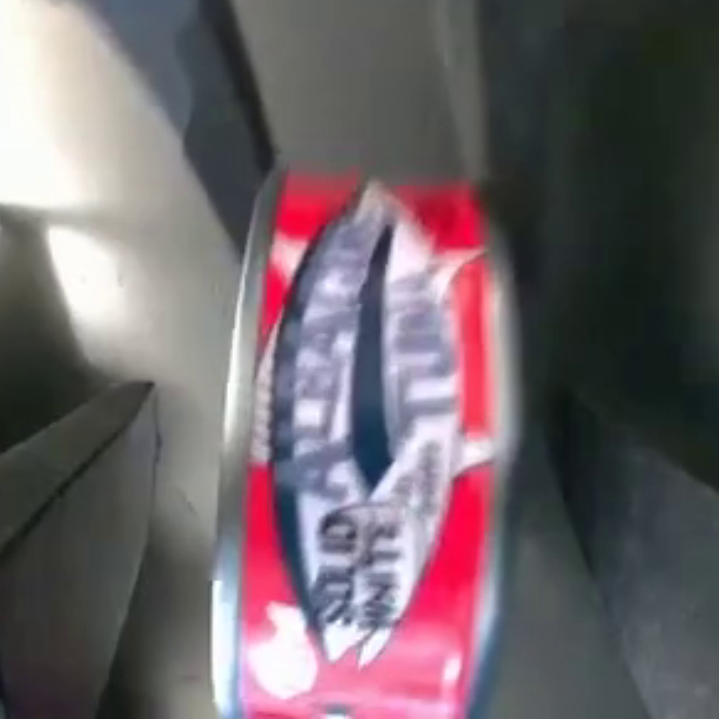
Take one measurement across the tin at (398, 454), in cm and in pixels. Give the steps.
Physical size ~ 3.3 cm
Edge pixels: (225, 444), (511, 462)
Size in pixels = sqrt((511 - 225)**2 + (462 - 444)**2) = 287 px
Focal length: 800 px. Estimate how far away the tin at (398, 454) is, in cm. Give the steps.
Depth = focal length * physical size / size in pixels = 800 * 3.3 / 287 = 9.2 cm
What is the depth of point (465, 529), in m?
0.090
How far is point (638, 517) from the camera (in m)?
0.084
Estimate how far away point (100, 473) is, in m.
0.080
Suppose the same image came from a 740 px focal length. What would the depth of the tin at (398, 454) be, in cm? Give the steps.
Depth = focal length * physical size / size in pixels = 740 * 3.3 / 287 = 8.5 cm
